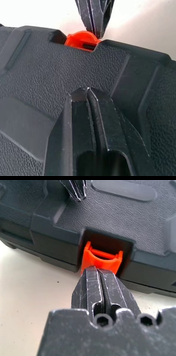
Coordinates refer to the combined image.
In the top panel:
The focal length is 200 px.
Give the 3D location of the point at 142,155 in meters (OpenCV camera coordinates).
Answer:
(0.017, 0.021, 0.063)

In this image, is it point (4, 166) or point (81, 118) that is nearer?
point (81, 118)

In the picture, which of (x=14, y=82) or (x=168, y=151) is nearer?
(x=168, y=151)

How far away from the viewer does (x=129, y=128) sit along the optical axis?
0.233 ft

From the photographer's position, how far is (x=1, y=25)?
16.5 centimetres

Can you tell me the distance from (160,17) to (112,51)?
0.085 meters

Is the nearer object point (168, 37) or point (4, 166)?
point (4, 166)

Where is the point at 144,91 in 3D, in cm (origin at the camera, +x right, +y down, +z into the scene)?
(2.7, 0.2, 9.9)

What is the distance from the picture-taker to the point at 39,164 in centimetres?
9.8

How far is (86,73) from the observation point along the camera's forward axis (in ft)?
0.363

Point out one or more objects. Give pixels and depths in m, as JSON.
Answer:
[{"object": "latch", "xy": [80, 40], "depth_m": 0.134}]

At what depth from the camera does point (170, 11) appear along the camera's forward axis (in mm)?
170

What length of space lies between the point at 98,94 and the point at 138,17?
11.8 centimetres

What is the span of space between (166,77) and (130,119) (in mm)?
28

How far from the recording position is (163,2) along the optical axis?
0.176m

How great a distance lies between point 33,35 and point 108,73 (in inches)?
2.60

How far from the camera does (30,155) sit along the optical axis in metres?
0.100

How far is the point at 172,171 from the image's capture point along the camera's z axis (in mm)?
87
